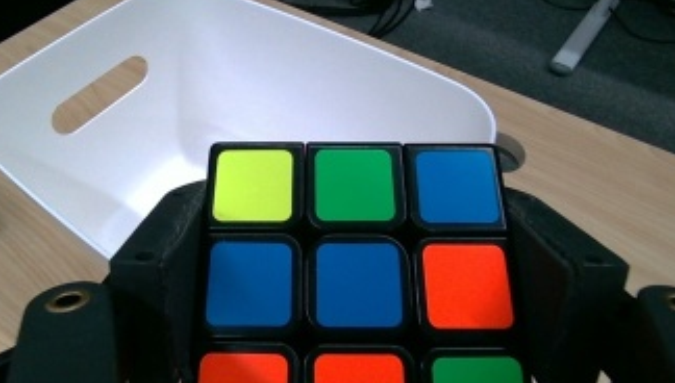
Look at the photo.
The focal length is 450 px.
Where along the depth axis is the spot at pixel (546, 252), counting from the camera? 0.076 m.
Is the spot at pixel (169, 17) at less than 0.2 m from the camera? No.
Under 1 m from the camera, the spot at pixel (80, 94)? Yes.
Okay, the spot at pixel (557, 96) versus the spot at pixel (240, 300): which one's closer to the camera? The spot at pixel (240, 300).
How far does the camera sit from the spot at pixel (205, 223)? 0.086 m.
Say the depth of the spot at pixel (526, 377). 0.077 m.
